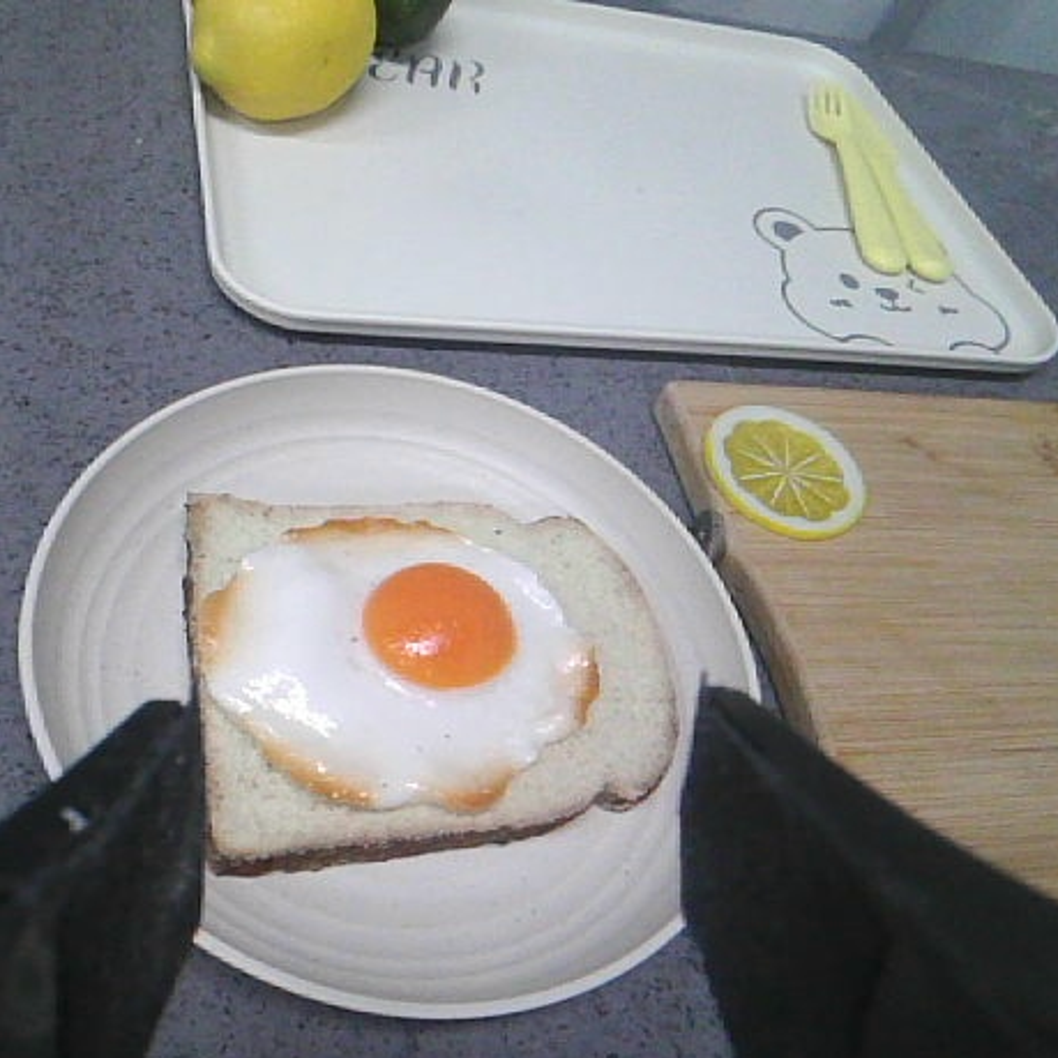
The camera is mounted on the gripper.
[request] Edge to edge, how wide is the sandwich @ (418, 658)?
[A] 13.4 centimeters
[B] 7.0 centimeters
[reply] [A] 13.4 centimeters
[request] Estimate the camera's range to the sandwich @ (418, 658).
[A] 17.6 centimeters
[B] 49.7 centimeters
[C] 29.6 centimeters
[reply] [C] 29.6 centimeters
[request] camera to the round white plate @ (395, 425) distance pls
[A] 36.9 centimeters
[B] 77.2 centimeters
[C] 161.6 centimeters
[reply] [A] 36.9 centimeters
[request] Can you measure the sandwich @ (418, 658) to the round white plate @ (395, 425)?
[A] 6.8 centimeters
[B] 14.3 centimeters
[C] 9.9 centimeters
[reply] [C] 9.9 centimeters
